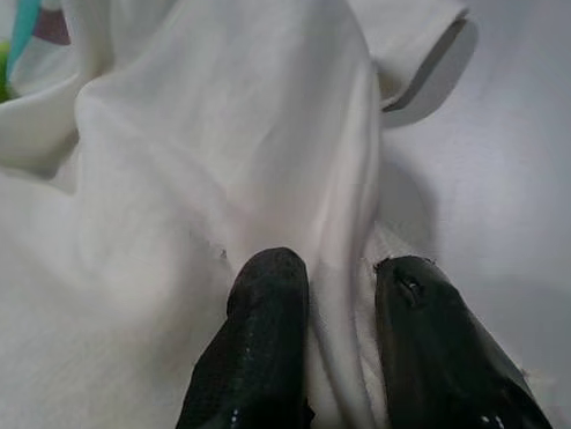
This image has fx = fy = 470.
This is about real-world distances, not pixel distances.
dist the spot at column 149, row 21 to the spot at column 53, row 265:
7.7 centimetres
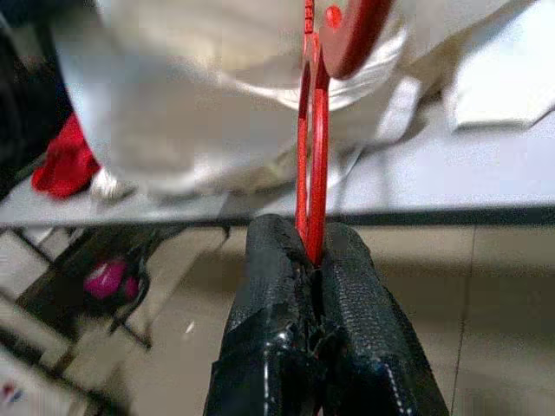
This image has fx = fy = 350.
dist the spot at column 363, row 134 to the spot at column 248, row 247:
21.3 centimetres
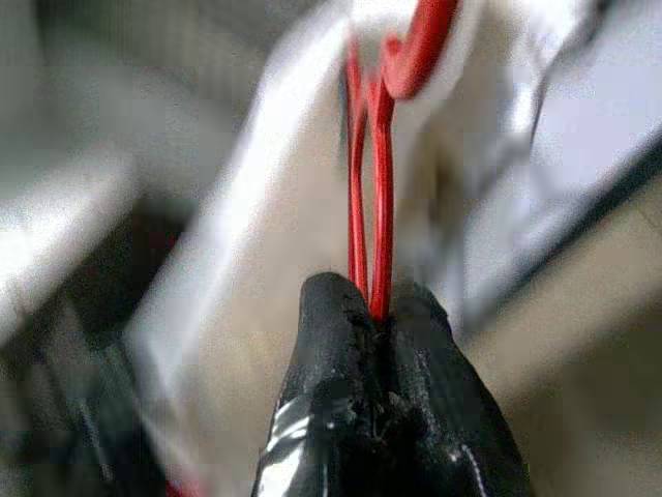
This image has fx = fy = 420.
dist the spot at column 433, row 63 to the spot at column 500, row 412:
5.2 centimetres
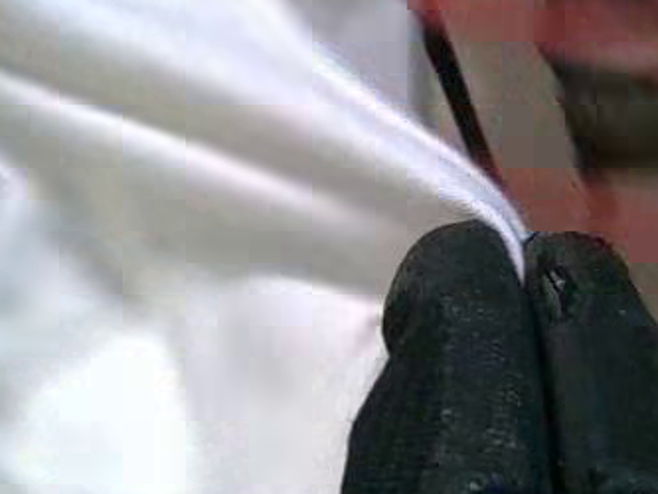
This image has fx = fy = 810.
dist the spot at column 570, row 402 to the spot at column 479, row 340:
0.9 centimetres
